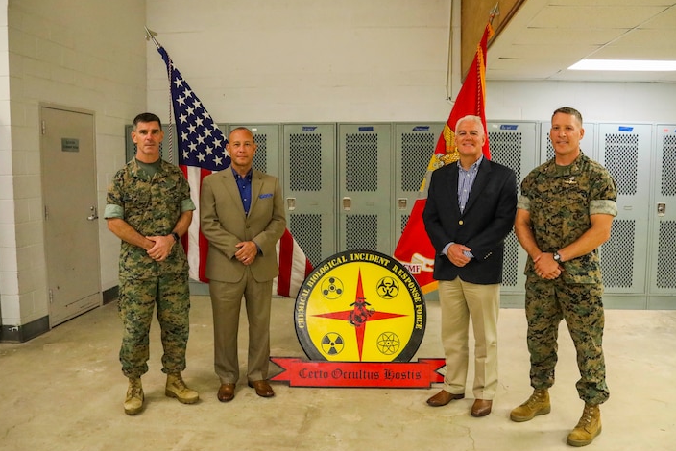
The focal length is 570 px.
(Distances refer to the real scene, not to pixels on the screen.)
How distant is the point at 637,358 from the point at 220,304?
2780 millimetres

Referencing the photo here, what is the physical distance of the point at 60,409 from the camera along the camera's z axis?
2.99 meters

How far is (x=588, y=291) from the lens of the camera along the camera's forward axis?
8.40ft

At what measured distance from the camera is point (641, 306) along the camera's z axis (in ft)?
16.8

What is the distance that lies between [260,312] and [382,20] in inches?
143

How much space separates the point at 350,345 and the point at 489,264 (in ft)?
3.34

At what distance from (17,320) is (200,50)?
3144 mm

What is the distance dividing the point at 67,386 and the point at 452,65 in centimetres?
432

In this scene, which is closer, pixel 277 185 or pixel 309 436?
pixel 309 436

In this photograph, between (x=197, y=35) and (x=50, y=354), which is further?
(x=197, y=35)

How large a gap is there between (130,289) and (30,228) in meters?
1.79

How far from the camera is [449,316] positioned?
2.94m

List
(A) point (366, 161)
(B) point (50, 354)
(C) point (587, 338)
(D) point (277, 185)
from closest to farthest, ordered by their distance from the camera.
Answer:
(C) point (587, 338)
(D) point (277, 185)
(B) point (50, 354)
(A) point (366, 161)

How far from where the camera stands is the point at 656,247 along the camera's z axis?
507cm

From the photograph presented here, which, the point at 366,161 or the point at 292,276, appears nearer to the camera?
the point at 292,276

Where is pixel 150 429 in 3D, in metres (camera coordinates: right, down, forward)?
(-0.91, 0.98, 2.75)

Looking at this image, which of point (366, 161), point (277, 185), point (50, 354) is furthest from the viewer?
point (366, 161)

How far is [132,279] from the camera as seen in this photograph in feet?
9.39

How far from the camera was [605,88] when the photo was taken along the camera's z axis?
5325 mm

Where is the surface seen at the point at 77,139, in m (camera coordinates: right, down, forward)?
(-2.16, -0.71, 4.73)

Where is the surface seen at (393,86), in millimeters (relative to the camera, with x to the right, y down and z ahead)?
(553, -1388, 5631)

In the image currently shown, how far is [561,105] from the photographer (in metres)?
5.41

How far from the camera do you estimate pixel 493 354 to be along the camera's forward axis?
2.85 m
